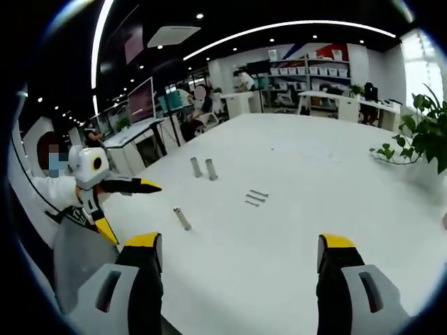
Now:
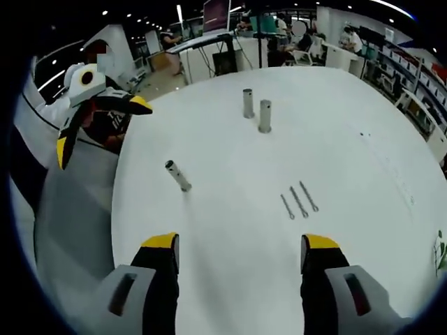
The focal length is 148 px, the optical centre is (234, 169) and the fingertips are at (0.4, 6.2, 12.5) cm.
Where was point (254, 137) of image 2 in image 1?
[209, 184]
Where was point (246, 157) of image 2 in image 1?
[213, 195]
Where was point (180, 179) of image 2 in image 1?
[183, 220]
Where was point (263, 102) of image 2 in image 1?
[207, 161]
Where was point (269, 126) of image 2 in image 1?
[216, 175]
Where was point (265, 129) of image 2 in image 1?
[214, 177]
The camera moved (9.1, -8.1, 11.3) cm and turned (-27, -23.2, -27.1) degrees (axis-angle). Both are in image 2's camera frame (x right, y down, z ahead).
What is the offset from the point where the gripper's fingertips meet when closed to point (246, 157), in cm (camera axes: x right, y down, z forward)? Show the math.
Match in image 1: (213, 195)
Lens distortion: small
Without the rotation = (213, 195) rotated by (27, 23.2, 27.1) degrees = (280, 127)
Shift in x = 280 − 246 = 34 px
Pixels from centre = 280 − 234 = 46 px
Depth = (focal length × move right − pixels from centre × move ahead) / shift = (148 × 9.1 − 46 × 11.3) / 34 = (1346.8 − 519.8) / 34 = 827 / 34 = 24.3 cm
Right of the camera ≈ 2.1 cm
Down from the camera ≈ -2.1 cm
From the fingertips = (right, down, depth) − fingertips = (2.1, -2.1, 24.3) − (0.4, 6.2, 12.5) = (1.7, -8.3, 11.8) cm
Would closing now pinch that exact spot? no
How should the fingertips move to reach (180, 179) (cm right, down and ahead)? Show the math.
Match in image 1: (183, 220)
Lens distortion: small
Without the rotation = (183, 220) rotated by (27, 23.2, 27.1) degrees = (244, 136)
Shift in x = 244 − 180 = 64 px
Pixels from centre = 244 − 234 = 10 px
Depth = (focal length × move right − pixels from centre × move ahead) / shift = (148 × 9.1 − 10 × 11.3) / 64 = (1346.8 − 113) / 64 = 1233.8 / 64 = 19.3 cm
Right of the camera ≈ -7.4 cm
Down from the camera ≈ 1.3 cm
From the fingertips = (right, down, depth) − fingertips = (-7.4, 1.3, 19.3) − (0.4, 6.2, 12.5) = (-7.8, -4.9, 6.8) cm
Would closing now pinch that exact spot? no
